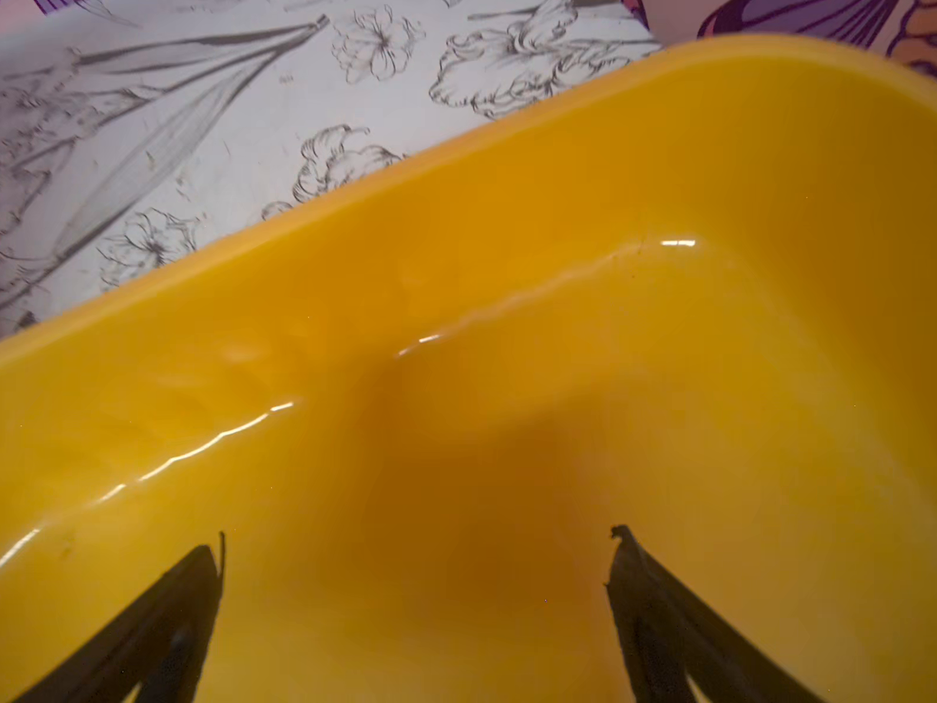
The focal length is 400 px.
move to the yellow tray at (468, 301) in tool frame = 22mm right, then 30mm up, then 88mm forward
